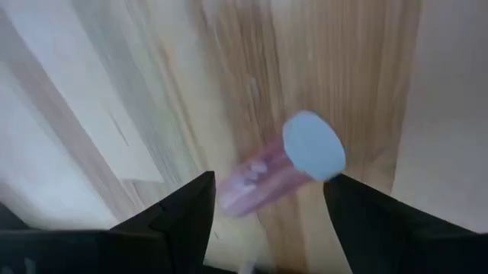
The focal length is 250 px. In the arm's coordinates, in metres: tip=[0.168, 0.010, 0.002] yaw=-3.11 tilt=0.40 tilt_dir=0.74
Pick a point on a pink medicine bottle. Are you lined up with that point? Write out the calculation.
Pink medicine bottle: at (278, 171)
Going straight down, the gripper lands at: (275, 164)
Gap right in the picture ≈ 0.001 m
Gap up in the picture ≈ -0.005 m
Picture right, in the arm's axes = (cos(yaw), sin(yaw)) = (cos(-3.11), sin(-3.11)) = (-1.000, -0.032)
Picture up, in the arm's axes = (-sin(yaw), cos(yaw)) = (0.032, -1.000)
Move = gap right × picture right + gap up × picture up = 0.001 × (-1.000, -0.032) + (-0.005) × (0.032, -1.000) = (-0.001, 0.005) m
Target = tip + move = (0.168, 0.010) + (-0.001, 0.005) = (0.167, 0.015) m
Length of the move = √((-0.001)² + 0.005²) = 0.005 m
Lined up (within 0.02 m)? 0.005 < 0.02, so yes
